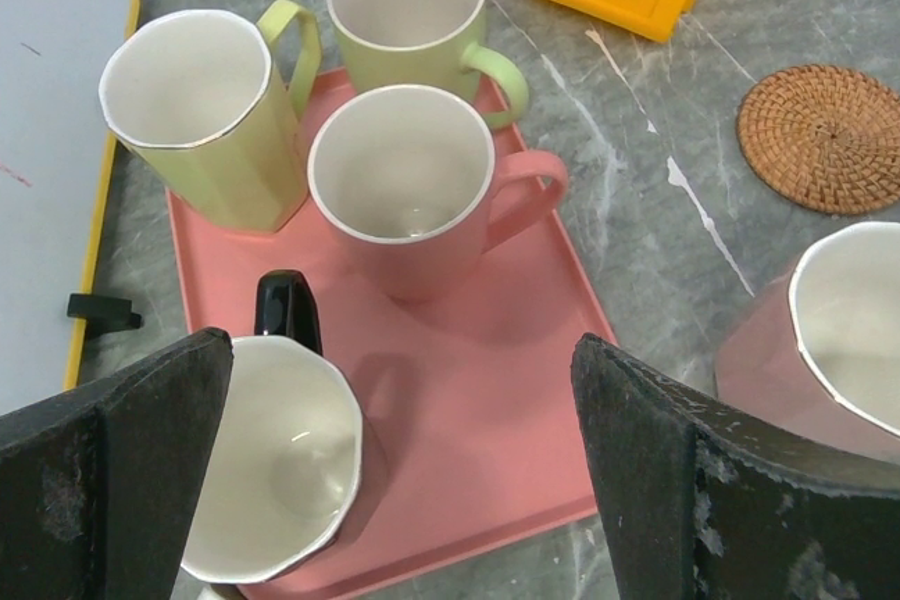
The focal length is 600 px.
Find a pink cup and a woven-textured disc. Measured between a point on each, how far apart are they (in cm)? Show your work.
Pink cup: at (409, 175), depth ≈ 32.2 cm
Woven-textured disc: at (834, 142), depth ≈ 35.9 cm
Offset across the image ≈ 25.7 cm
Depth offset = 35.9 - 32.2 = 3.7 cm
Distance = sqrt(offset across the image^2 + depth offset^2) = sqrt(25.7^2 + 3.7^2) = 26.0 cm
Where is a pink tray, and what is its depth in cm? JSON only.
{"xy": [454, 364], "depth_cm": 32.8}
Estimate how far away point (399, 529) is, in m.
0.30
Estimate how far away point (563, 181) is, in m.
0.28
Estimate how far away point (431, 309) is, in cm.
34.2
